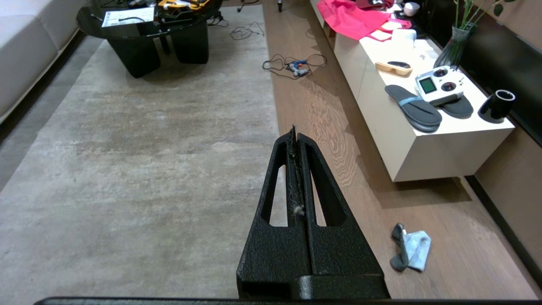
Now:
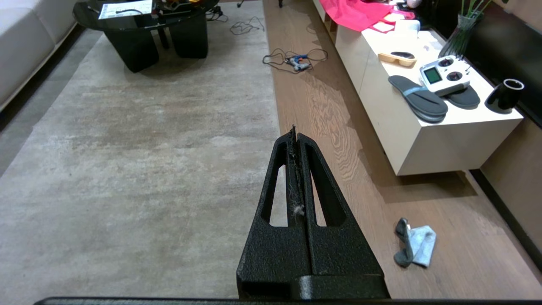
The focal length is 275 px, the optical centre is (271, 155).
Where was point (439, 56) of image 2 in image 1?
[435, 65]
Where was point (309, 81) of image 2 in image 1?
[308, 86]
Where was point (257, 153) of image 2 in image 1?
[257, 159]
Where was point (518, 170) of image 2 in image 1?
[511, 177]
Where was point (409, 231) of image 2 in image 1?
[405, 236]
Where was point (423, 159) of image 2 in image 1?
[418, 166]
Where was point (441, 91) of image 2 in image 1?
[435, 101]
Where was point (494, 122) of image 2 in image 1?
[487, 131]
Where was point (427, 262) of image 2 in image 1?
[422, 266]
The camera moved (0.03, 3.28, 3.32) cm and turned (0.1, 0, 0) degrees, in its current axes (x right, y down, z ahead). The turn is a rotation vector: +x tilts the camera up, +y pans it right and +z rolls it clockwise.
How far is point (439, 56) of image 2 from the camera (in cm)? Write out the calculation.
Match in image 1: (435, 65)
Lens distortion: small
With the camera's turn undone = (435, 65) rotated by (-0.1, 0, 0) degrees = (435, 66)
Shift in y = 66 - 56 = 10 px
Pixels from centre = 66 - 155 = -89 px
Depth = (focal length · move down - pixels from centre · move ahead) / shift = (275 · 3.28 - (-89) · 3.32) / 10 = (902 - (-295.48)) / 10 = 1197.48 / 10 = 119.7 cm
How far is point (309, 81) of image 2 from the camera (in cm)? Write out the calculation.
Match in image 1: (308, 86)
Lens distortion: small
With the camera's turn undone = (308, 86) rotated by (-0.1, 0, 0) degrees = (308, 87)
Shift in y = 87 - 81 = 6 px, too small to triangulate
Depth by eye ≈ 182.1 cm
